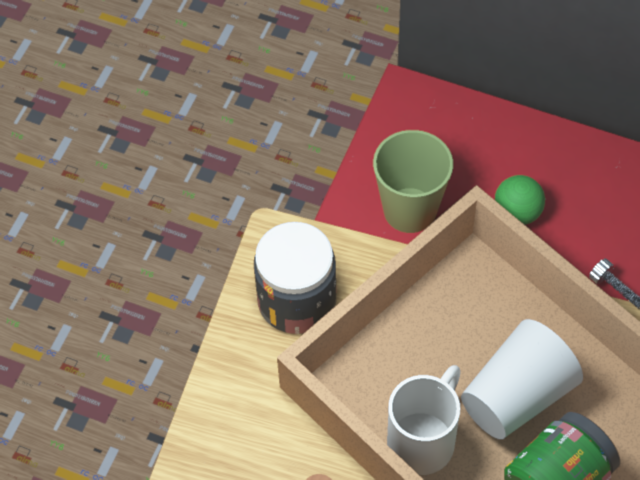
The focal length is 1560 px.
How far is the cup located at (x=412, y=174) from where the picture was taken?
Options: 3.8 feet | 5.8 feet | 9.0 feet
5.8 feet
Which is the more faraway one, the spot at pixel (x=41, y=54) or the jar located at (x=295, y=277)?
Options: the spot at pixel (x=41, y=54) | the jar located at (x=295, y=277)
the spot at pixel (x=41, y=54)
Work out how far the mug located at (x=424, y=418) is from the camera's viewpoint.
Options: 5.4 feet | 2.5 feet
5.4 feet
